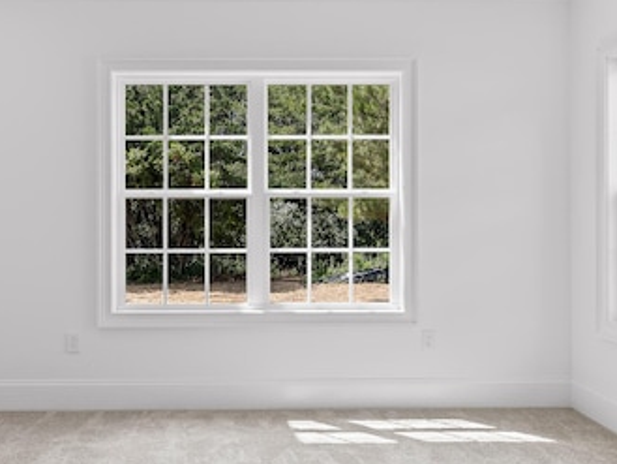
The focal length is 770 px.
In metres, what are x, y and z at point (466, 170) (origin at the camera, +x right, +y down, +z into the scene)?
(0.97, -0.38, 4.83)

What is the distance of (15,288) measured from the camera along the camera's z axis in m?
4.60

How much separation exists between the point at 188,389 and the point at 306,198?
4.58ft

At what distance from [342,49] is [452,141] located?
0.89 meters

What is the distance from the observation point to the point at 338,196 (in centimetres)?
493

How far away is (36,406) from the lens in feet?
15.1

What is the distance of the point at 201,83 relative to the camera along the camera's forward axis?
15.7 ft

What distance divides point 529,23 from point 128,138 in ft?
8.51

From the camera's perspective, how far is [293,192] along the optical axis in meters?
4.89

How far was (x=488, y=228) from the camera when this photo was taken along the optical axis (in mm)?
4849

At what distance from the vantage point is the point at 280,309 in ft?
16.0

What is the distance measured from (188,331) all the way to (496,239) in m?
1.98

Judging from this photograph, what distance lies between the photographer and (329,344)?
4.80 m

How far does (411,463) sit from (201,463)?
1.00m

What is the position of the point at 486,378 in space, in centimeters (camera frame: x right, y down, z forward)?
(109, 90, 487)

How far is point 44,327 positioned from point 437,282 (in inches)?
95.7

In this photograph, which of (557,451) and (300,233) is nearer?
(557,451)

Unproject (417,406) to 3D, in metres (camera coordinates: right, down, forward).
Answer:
(0.66, 1.07, 4.81)

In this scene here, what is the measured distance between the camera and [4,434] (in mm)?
4105

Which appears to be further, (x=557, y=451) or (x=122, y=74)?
(x=122, y=74)
